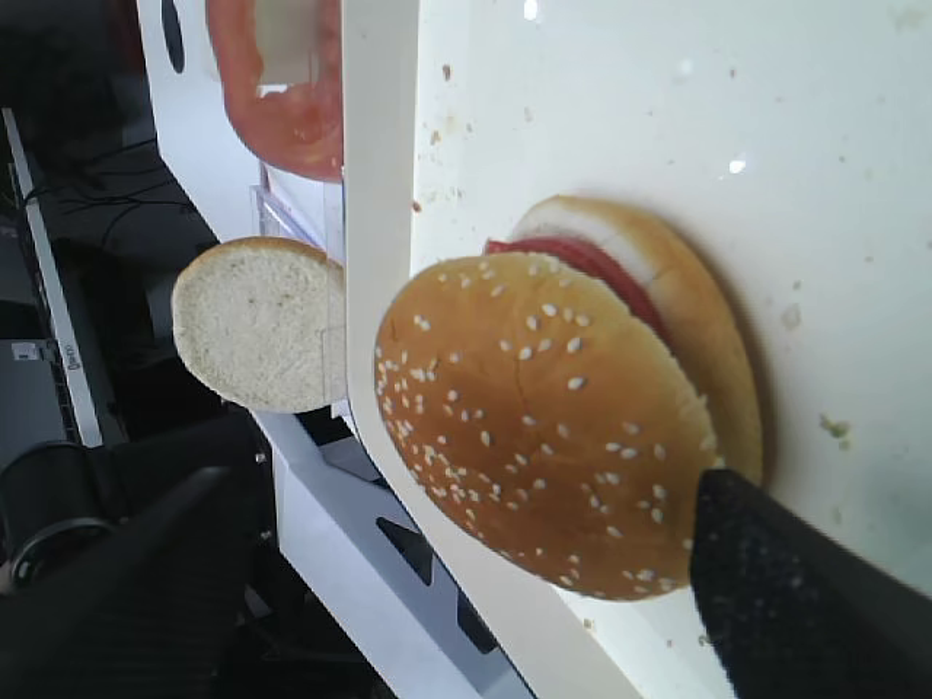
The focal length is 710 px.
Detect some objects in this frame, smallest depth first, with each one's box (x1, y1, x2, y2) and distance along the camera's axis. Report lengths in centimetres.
- sesame seed burger bun: [511, 197, 763, 483]; 14.2 cm
- red tomato slice: [483, 236, 667, 342]; 15.0 cm
- red tomato slice: [207, 0, 344, 182]; 26.7 cm
- plain bun half: [172, 237, 344, 412]; 31.0 cm
- clear plastic container: [253, 166, 347, 406]; 37.5 cm

